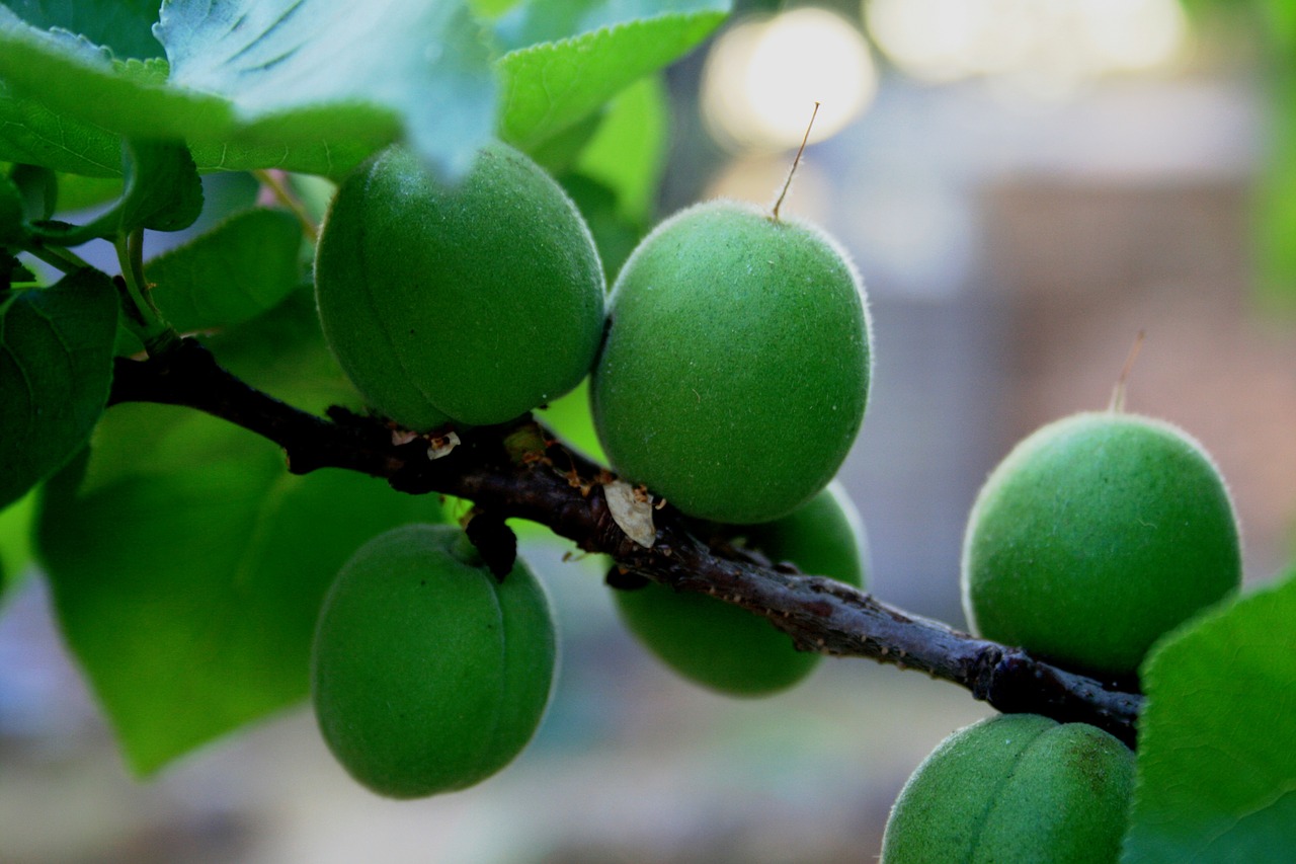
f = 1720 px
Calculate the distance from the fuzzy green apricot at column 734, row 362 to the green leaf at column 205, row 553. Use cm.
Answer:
Close to 8.5 centimeters.
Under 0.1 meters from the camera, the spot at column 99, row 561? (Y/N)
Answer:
N.
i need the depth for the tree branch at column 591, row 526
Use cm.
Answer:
Looks like 19.0 centimeters.
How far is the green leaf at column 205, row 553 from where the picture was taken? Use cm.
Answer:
Depth: 22.7 centimeters.
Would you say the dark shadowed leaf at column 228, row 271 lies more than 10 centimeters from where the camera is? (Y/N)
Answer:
Y.
